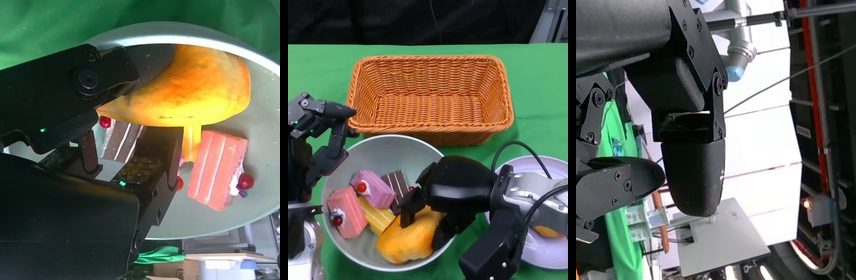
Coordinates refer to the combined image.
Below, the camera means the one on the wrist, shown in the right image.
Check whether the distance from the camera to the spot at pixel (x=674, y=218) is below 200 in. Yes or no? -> Yes.
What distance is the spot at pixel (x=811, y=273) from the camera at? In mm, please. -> Close to 5258 mm.
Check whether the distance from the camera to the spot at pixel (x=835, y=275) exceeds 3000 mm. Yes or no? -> Yes.
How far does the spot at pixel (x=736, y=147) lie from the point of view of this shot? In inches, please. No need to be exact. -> It's roughly 86 in from the lens.
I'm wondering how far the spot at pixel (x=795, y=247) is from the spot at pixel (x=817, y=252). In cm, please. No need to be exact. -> I'd say 31 cm.
